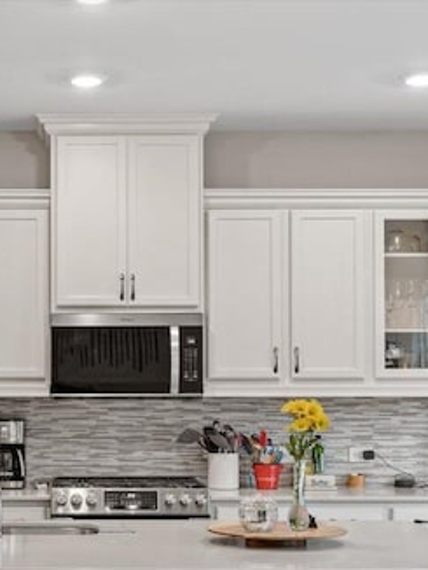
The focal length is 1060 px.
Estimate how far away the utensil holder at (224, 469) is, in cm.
527.0
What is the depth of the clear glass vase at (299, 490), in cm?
337.7
